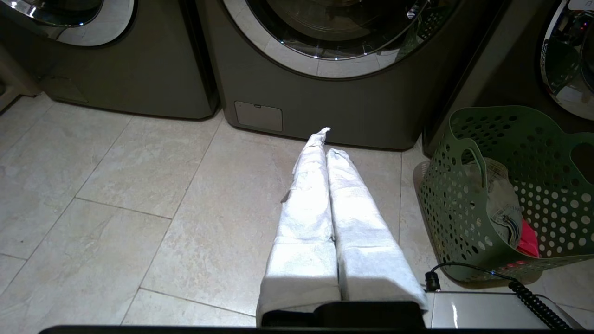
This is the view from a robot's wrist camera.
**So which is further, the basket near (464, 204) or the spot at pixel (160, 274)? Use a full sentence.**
Of the pair the basket near (464, 204) and the spot at pixel (160, 274), the one farther out is the spot at pixel (160, 274).

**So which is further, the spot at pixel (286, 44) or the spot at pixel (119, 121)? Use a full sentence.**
Of the pair the spot at pixel (286, 44) and the spot at pixel (119, 121), the one farther out is the spot at pixel (119, 121).

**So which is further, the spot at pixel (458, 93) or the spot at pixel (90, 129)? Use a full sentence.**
Of the pair the spot at pixel (458, 93) and the spot at pixel (90, 129), the one farther out is the spot at pixel (90, 129).

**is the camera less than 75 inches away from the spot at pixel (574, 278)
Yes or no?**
Yes.

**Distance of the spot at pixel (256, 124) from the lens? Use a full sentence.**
Along the camera's viewing axis, the spot at pixel (256, 124) is 40.4 inches out.

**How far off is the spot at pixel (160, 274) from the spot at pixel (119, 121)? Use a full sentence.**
Between the spot at pixel (119, 121) and the spot at pixel (160, 274), the distance is 24.1 inches.

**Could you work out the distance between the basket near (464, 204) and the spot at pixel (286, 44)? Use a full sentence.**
The distance separating the basket near (464, 204) and the spot at pixel (286, 44) is roughly 22.2 inches.

